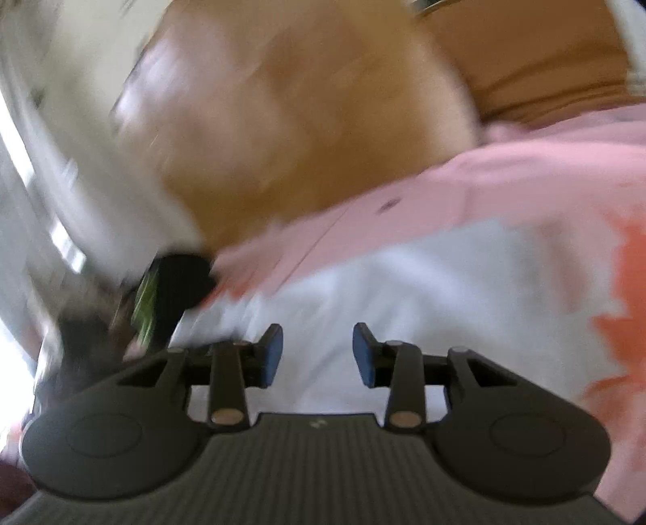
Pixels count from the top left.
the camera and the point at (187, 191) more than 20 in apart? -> Yes.
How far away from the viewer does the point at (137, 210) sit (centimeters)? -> 69.2 cm.
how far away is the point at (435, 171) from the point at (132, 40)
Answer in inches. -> 23.6 in.
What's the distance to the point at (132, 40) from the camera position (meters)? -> 0.358 m.
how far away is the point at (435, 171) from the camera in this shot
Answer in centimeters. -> 42.9 cm.
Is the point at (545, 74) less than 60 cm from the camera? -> Yes.
